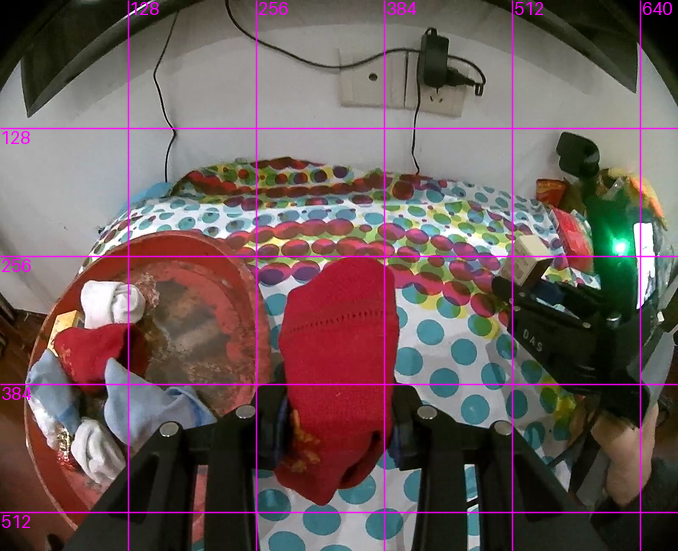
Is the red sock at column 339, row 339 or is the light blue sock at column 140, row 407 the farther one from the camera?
The light blue sock
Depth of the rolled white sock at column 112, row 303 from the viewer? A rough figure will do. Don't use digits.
Eighteen centimetres
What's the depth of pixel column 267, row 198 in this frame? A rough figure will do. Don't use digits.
Thirty-four centimetres
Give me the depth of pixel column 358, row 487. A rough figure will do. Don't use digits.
Thirteen centimetres
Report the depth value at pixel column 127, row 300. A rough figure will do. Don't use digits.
Nineteen centimetres
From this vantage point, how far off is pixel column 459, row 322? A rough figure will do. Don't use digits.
Twenty-one centimetres
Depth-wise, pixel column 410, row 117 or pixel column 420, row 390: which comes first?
Pixel column 420, row 390
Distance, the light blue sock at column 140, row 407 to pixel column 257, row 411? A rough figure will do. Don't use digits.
Eleven centimetres
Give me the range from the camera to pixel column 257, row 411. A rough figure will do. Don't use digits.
Seven centimetres
